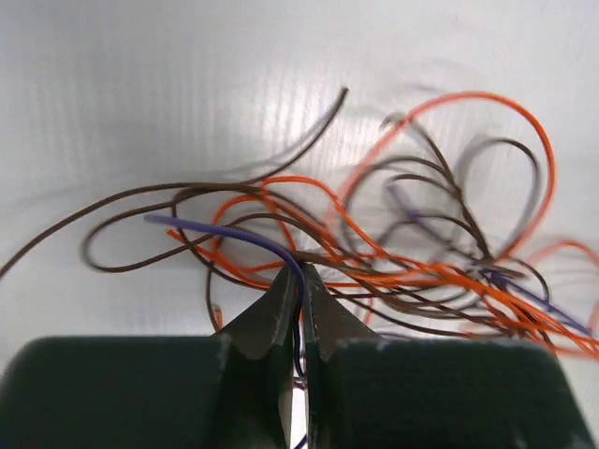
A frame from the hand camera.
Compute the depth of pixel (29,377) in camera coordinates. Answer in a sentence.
Pixel (29,377) has a depth from the camera of 3.2 cm.

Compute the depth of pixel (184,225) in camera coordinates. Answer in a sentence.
Pixel (184,225) has a depth from the camera of 13.5 cm.

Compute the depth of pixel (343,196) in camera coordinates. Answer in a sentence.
Pixel (343,196) has a depth from the camera of 14.4 cm.

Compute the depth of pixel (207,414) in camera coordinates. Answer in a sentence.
Pixel (207,414) has a depth from the camera of 3.3 cm.

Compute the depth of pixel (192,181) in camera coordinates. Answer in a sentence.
Pixel (192,181) has a depth from the camera of 13.0 cm.

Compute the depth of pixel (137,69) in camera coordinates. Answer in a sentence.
Pixel (137,69) has a depth from the camera of 11.5 cm.

